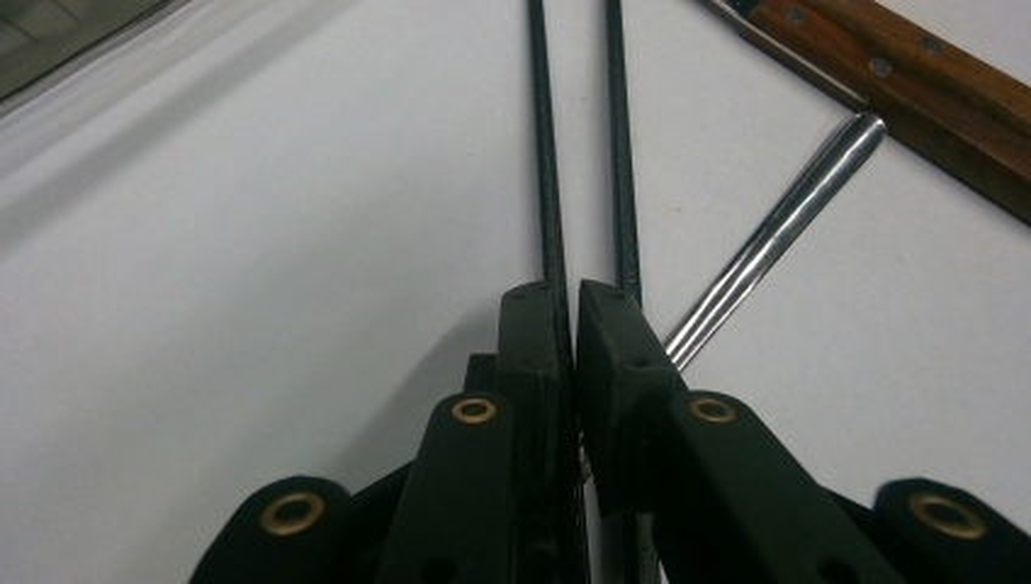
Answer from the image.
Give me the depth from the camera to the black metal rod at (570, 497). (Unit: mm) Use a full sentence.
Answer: Seen from the camera, the black metal rod at (570, 497) lies at a depth of 104 mm.
